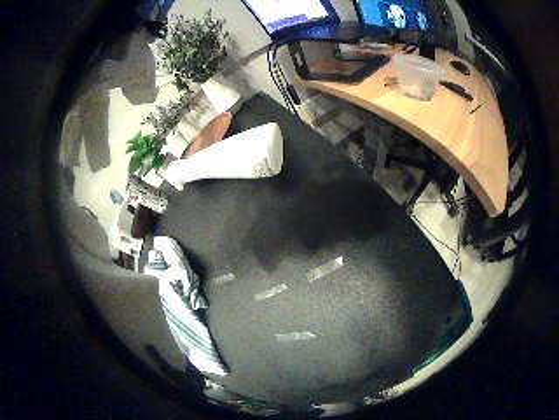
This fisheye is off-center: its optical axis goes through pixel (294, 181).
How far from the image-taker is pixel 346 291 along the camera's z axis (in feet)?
0.32

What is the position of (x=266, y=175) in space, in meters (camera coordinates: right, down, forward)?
(-0.041, -0.003, 0.175)

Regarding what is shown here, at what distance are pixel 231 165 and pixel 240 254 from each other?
128 mm

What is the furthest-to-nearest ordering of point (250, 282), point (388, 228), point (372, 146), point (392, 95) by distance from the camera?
point (372, 146) → point (392, 95) → point (250, 282) → point (388, 228)

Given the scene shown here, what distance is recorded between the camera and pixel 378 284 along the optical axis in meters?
0.09

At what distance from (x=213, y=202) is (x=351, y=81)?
43.3 cm

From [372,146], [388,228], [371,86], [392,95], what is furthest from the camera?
[372,146]

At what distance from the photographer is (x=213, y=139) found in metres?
0.32

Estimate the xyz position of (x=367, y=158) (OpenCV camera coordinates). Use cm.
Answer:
(30.6, -8.4, 52.0)

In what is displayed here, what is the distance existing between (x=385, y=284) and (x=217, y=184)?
1.057ft

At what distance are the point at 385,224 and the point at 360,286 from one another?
68 millimetres

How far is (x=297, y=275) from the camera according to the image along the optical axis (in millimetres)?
123

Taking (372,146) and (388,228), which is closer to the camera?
(388,228)

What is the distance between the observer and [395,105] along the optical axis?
0.647 feet

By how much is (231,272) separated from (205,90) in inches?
19.72

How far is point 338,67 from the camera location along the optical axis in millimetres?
361

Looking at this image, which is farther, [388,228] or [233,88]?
[233,88]

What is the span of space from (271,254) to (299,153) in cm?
15.4

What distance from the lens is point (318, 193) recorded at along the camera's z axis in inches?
6.47

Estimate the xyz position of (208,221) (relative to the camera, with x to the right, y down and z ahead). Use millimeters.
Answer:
(-169, 84, 215)

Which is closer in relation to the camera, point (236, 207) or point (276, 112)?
point (236, 207)

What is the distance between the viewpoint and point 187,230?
23.0 centimetres

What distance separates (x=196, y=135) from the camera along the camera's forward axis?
414 mm
